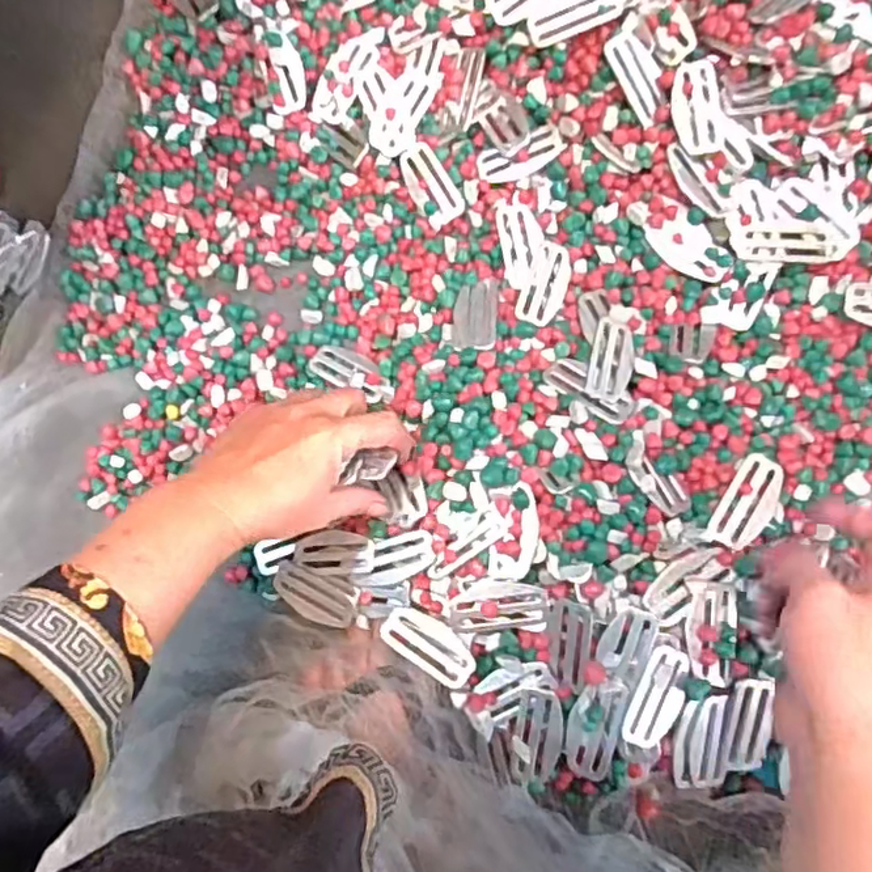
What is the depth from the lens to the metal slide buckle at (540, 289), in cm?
49.7
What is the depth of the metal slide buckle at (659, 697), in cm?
43.5
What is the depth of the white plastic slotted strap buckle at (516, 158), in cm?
50.9
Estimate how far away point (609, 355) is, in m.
0.47
